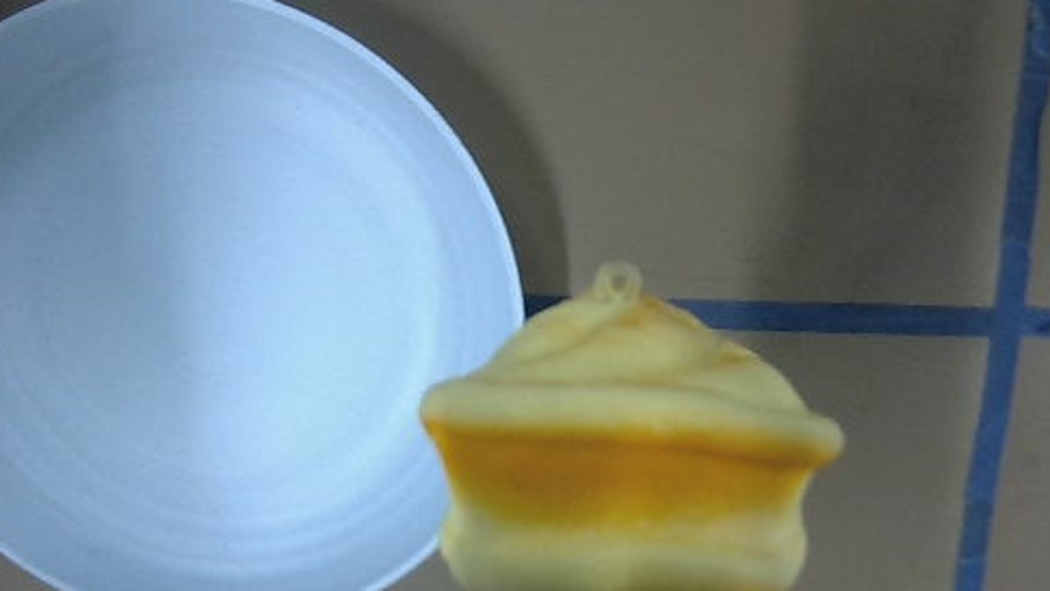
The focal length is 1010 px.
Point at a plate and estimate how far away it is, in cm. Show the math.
Pixel: (180, 250)
Endpoints: (67, 589), (289, 6)
Span in pixels = √((289 − 67)² + (589 − 6)²) = 624 px
Physical span ≈ 19.9 cm
Distance = focal length × physical span ÷ span in pixels = 1010 × 19.9 ÷ 624 = 32.2 cm
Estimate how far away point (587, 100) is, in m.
0.309
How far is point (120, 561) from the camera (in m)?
0.335
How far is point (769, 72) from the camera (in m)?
0.306
